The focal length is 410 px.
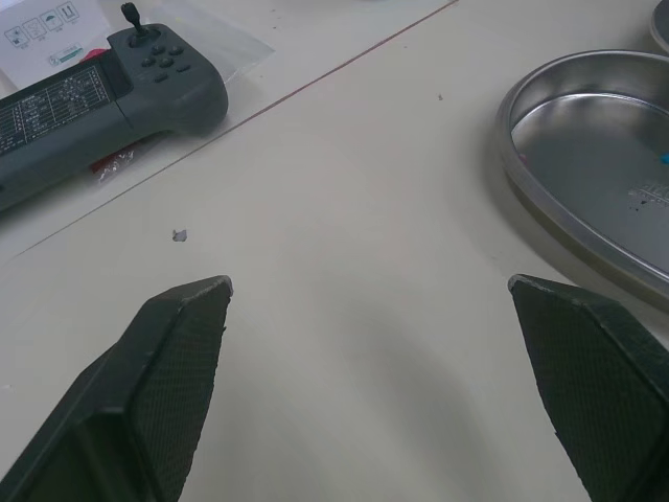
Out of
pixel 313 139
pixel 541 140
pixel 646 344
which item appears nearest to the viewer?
pixel 646 344

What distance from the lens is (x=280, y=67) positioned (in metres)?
0.282

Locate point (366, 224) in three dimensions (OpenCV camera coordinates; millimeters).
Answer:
(14, -14, 196)

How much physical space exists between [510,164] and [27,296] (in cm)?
24.4

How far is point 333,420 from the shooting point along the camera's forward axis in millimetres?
149

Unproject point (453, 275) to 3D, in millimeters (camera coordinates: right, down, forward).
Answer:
(49, 9, 174)

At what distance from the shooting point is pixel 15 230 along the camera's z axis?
23.7 cm

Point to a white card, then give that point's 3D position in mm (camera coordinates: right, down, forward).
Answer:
(47, 31), at (-207, -160, 289)

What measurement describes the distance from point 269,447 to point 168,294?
0.090 meters

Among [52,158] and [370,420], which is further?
[52,158]

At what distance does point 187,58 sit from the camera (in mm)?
230

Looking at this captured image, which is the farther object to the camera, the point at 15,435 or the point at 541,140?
the point at 541,140

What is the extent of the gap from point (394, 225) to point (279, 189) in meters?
0.066

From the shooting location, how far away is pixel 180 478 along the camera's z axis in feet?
0.231

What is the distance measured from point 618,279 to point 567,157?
7.6 centimetres

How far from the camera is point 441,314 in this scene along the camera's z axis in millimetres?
166

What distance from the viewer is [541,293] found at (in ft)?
0.280

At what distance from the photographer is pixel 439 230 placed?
0.188 metres
